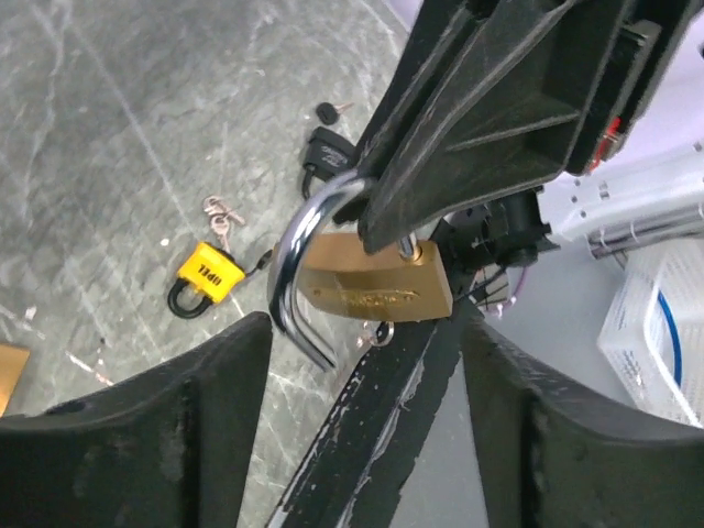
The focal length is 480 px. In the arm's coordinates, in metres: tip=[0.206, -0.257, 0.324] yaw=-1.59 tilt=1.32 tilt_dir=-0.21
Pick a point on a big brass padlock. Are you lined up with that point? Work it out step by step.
Big brass padlock: at (382, 286)
Going straight down, the gripper lands at: (155, 397)
Gap right in the image ≈ 0.022 m
Gap up in the image ≈ 0.022 m
Image right, in the arm's axes = (cos(yaw), sin(yaw)) = (cos(-1.59), sin(-1.59)) = (-0.019, -1.000)
Image up, in the arm's axes = (-sin(yaw), cos(yaw)) = (1.000, -0.019)
Move = gap right * image right + gap up * image up = 0.022 * (-0.019, -1.000) + 0.022 * (1.000, -0.019) = (0.022, -0.022) m
Goal = tip + move = (0.206, -0.257) + (0.022, -0.022) = (0.228, -0.279) m
Length of the move = sqrt(0.022^2 + (-0.022)^2) = 0.031 m
Lined up (within 0.02 m)? 0.031 >= 0.02, so no
